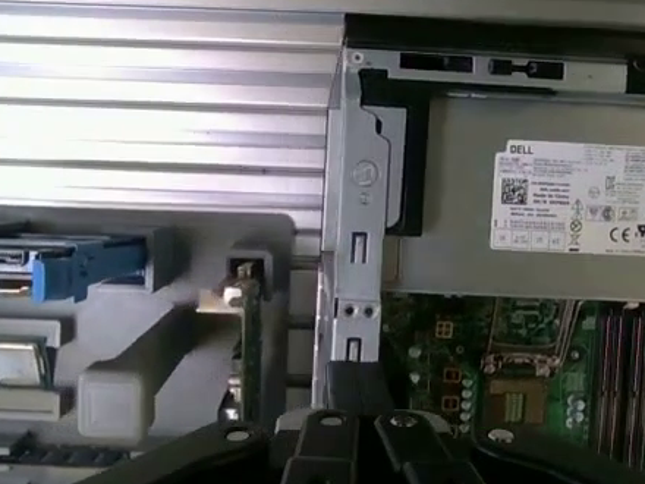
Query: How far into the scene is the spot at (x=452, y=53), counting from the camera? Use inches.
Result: 8.2 in
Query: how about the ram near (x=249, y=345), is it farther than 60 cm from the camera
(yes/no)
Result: No
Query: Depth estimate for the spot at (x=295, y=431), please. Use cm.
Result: 12.1 cm
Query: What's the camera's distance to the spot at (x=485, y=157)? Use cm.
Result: 22.3 cm
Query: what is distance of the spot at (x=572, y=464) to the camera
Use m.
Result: 0.102 m
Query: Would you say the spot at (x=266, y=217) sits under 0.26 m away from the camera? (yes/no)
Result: No
